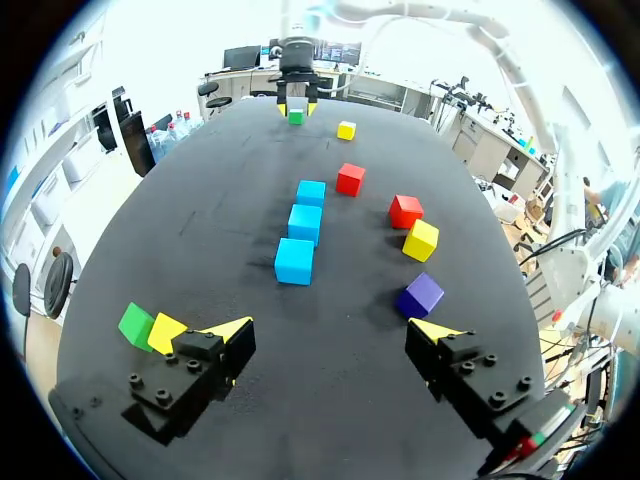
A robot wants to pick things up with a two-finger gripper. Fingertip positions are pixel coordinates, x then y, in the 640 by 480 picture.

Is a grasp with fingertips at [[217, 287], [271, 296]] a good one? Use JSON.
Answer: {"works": false, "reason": "misses"}

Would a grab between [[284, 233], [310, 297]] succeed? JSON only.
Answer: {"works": false, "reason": "blocked"}

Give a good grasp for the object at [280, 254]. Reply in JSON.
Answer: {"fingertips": [[267, 265], [322, 270]]}

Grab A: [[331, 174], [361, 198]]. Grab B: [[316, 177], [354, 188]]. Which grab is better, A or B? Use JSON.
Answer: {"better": "A", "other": "finger_hits_object"}

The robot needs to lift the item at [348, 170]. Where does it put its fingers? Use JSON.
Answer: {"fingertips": [[331, 178], [367, 190]]}

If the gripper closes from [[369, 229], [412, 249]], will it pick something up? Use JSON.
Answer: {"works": false, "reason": "finger_hits_object"}

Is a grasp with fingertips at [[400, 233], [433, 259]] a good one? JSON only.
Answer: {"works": true}

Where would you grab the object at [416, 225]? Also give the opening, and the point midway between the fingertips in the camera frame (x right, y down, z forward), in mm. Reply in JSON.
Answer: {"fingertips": [[396, 235], [436, 254]], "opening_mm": 53, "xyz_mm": [101, 1, 229]}

